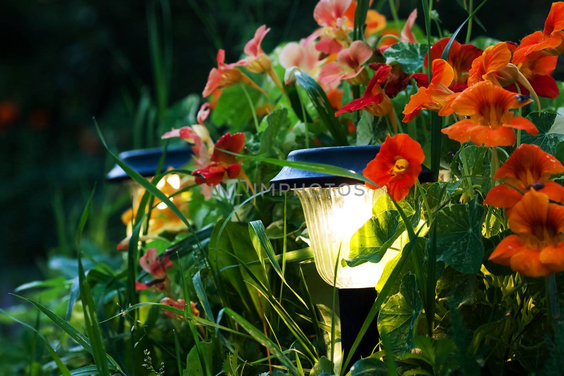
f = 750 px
What is the distance between the camera and the green leaf at pixel x=402, y=315?
0.534 metres.

From the ribbed glass lamp shade at pixel x=339, y=231, how far is the orange nasturtium flower at pixel x=489, y=116?
0.144 metres.

Report the depth value at the ribbed glass lamp shade at pixel x=339, y=231.
0.571 metres.

Distance of the green grass blade at pixel x=66, y=327 relative to the spot at x=446, y=245?
0.288 metres.

Checking: how far is the orange nasturtium flower at pixel x=489, y=116 from my camera right now?
0.498 metres.

Depth of the black lamp cap at pixel x=332, y=158 from the viewer?
0.549 metres.

I need to know if the garden solar lamp at pixel x=338, y=229 is closer than 0.92 metres to the camera. Reply YES or NO.
YES.

Which has the larger distance to the camera, the spot at x=291, y=292 or the green grass blade at pixel x=66, y=327?
The spot at x=291, y=292.

